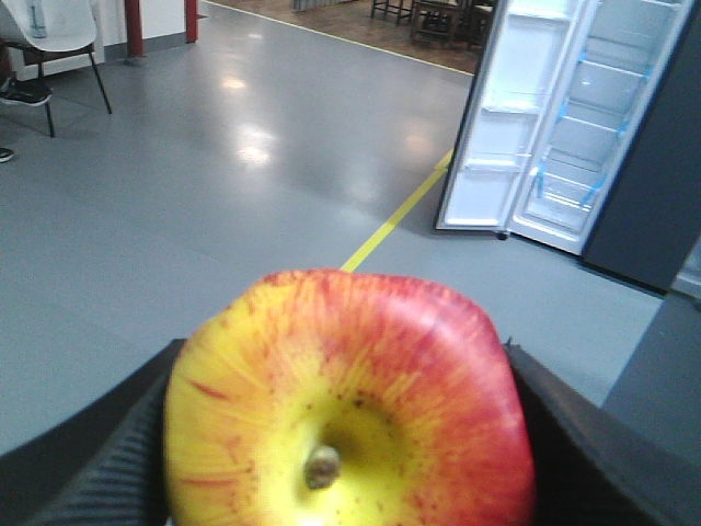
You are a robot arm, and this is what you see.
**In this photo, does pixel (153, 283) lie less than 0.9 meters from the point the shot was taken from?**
no

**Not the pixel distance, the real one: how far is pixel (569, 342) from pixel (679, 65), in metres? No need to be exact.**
1.1 meters

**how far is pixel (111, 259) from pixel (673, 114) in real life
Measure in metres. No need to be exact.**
2.3 meters

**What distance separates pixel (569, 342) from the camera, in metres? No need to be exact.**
2.1 meters

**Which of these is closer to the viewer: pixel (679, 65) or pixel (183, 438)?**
pixel (183, 438)

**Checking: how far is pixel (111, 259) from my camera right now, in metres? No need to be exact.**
2.1 meters

